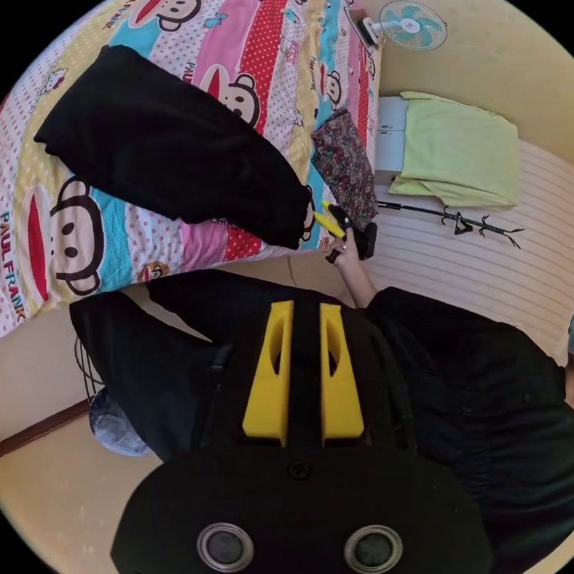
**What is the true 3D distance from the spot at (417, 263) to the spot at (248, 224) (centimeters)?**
approximately 199.5 centimeters

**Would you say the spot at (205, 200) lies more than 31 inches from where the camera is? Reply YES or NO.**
NO

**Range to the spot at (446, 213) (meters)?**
approximately 1.372 meters

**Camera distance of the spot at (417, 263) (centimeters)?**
approximately 184.0 centimeters

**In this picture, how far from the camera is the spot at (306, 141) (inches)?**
approximately 20.3 inches

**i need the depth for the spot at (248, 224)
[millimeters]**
approximately 431 millimeters

